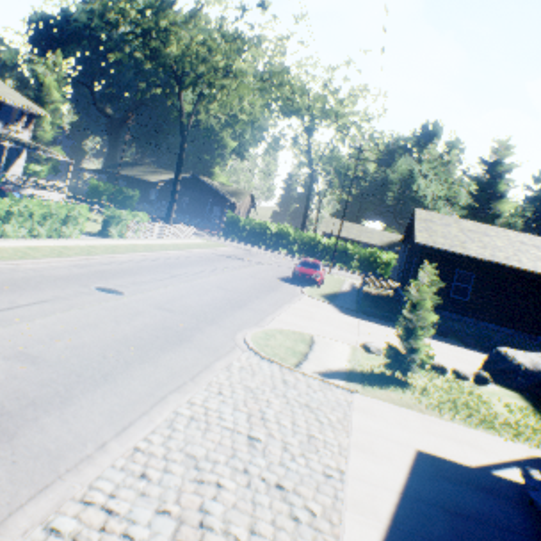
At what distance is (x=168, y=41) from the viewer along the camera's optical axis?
4163cm

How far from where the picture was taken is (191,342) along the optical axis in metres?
15.9

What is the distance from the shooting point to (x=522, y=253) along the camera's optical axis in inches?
1302

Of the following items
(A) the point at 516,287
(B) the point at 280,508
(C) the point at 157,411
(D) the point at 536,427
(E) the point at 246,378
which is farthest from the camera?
(A) the point at 516,287

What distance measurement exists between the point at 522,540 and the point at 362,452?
292 centimetres

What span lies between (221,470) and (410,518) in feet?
9.77

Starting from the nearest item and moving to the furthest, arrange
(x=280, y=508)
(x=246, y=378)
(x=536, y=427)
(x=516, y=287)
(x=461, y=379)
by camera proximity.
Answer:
(x=280, y=508)
(x=246, y=378)
(x=536, y=427)
(x=461, y=379)
(x=516, y=287)

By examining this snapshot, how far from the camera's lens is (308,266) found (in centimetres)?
3841

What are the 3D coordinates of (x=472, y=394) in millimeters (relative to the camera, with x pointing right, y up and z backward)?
(6352, -3797, -18783)

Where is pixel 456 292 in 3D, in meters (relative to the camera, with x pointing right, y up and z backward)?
(13.51, -1.42, -42.45)

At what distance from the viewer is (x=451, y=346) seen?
1102 inches

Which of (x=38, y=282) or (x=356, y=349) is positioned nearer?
(x=38, y=282)

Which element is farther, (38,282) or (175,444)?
(38,282)

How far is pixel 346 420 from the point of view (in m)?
13.0

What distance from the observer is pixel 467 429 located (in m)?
14.8

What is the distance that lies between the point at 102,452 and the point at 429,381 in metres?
13.0

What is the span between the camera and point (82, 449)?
8.45 meters

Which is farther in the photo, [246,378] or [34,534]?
[246,378]

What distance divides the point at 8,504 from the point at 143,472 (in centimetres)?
196

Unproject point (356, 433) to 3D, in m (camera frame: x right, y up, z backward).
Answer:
(1.78, -3.31, -12.37)

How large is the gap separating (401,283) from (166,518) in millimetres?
35794

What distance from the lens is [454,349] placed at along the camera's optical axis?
27.2m

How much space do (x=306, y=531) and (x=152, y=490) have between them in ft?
6.96
